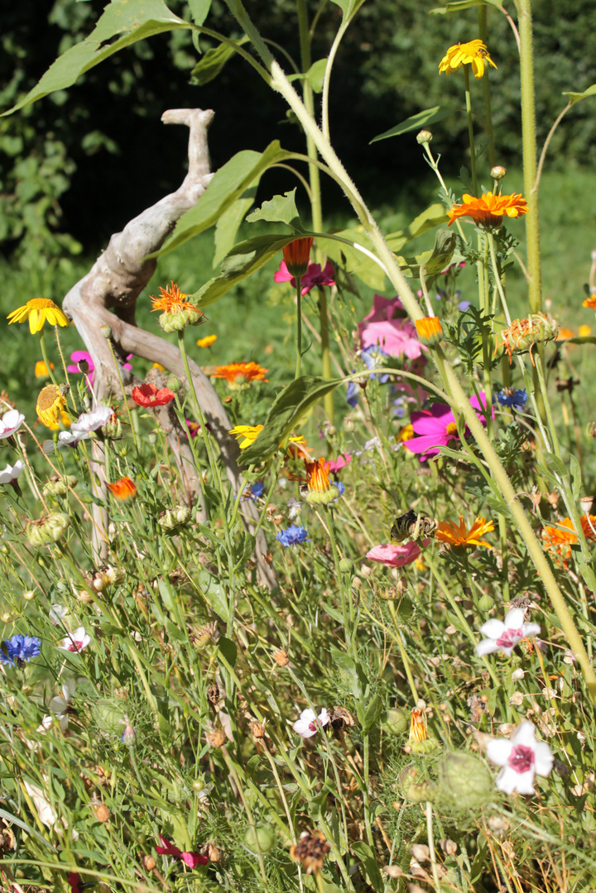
The white petal flower seen at (520, 759) width (cm)? Reply in plain English. A gripper closing on the white petal flower seen at (520, 759) needs an opening of about 3.3cm.
depth of the white petal flower seen at (520, 759)
I need it in cm. Reply in plain English. The range from the camera to the white petal flower seen at (520, 759) is 50.5cm.
In this image, is the green seed pod seen at (464, 781) narrower than 2cm? Write 1 for yes and 0 for no. 0
Held next to each other, which is bigger, the tree root sculpture or the calendula flower seen at (489, 209)? Reply in plain English. Comparing the real dimensions of the tree root sculpture and the calendula flower seen at (489, 209), the bigger is the tree root sculpture.
